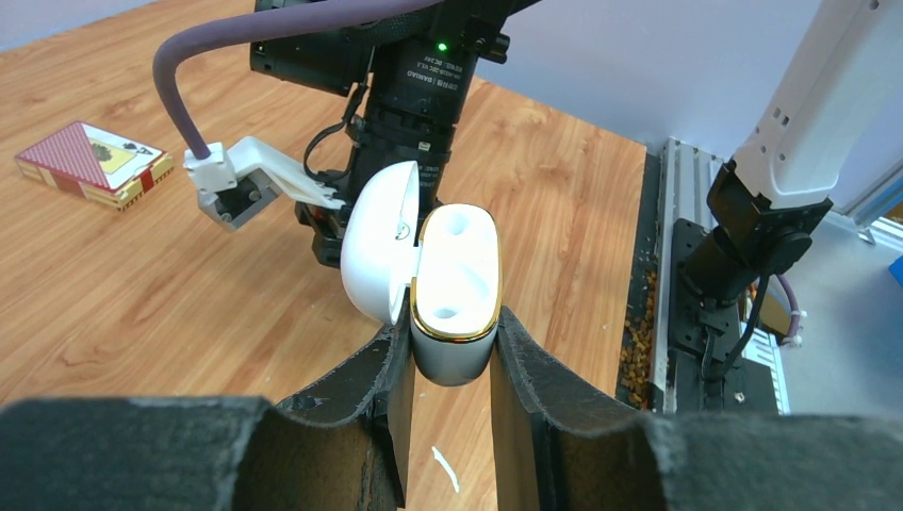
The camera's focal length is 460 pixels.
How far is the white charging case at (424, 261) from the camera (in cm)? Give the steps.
True size ≈ 4.7 cm
Opposite edges: (359, 196), (495, 333)
Apparent size = √((495 - 359)² + (333 - 196)²) = 193 px
Depth = focal length · true size / apparent size = 460 · 4.7 / 193 = 11.2 cm
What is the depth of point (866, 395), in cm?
45.1
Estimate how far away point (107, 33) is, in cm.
54.9
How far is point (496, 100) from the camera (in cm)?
66.6
